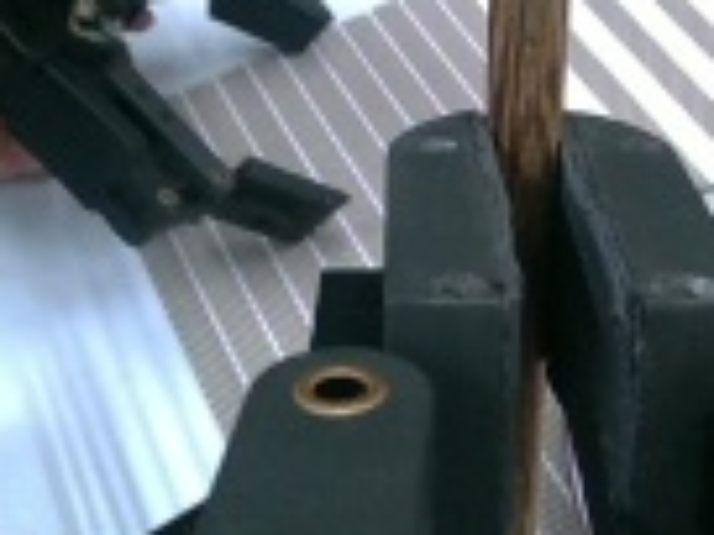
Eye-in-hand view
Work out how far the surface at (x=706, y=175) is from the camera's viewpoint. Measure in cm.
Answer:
about 37.2 centimeters
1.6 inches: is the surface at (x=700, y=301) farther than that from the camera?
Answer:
yep
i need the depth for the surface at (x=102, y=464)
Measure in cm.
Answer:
about 34.1 centimeters
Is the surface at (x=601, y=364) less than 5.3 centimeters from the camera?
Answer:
nope
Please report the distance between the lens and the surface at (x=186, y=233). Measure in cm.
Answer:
about 38.1 centimeters
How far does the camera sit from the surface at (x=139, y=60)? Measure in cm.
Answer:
about 42.7 centimeters
